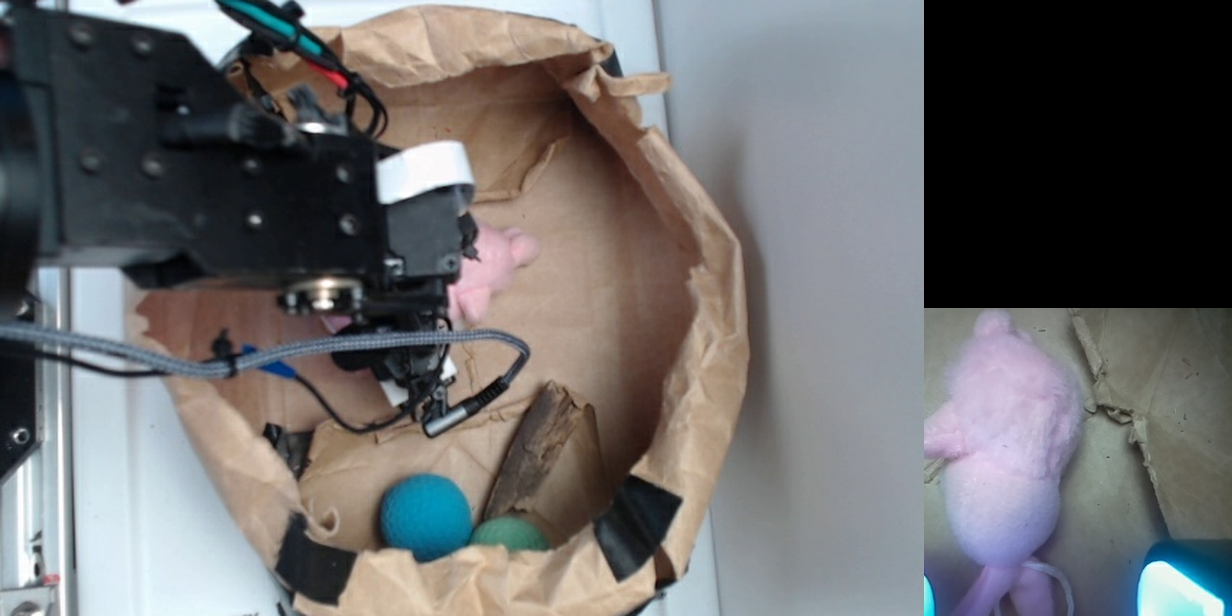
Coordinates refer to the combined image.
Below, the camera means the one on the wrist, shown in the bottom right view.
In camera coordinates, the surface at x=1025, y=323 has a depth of 0.106 metres.
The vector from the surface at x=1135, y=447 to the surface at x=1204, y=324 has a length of 0.056 metres.
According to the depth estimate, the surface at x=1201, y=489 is 0.106 metres from the camera.
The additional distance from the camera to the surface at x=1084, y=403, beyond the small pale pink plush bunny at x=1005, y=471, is 0.036 metres.
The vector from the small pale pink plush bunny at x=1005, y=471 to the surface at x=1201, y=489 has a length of 0.071 metres.
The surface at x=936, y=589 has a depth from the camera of 0.089 metres.
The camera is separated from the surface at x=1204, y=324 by 0.115 metres.
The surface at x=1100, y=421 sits 0.108 metres from the camera.
